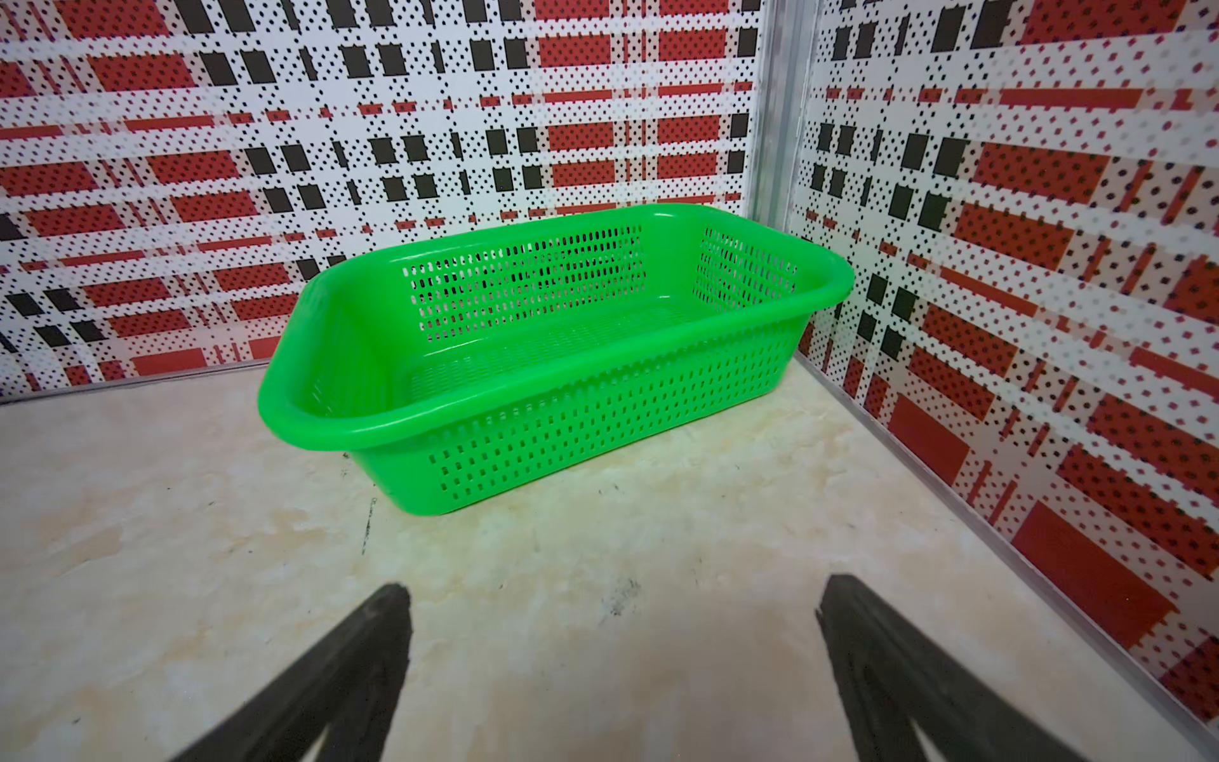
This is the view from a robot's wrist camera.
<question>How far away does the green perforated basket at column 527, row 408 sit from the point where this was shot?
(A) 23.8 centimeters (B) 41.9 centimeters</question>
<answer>A</answer>
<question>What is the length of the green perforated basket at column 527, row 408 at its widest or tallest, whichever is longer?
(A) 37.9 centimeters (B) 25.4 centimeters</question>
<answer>A</answer>
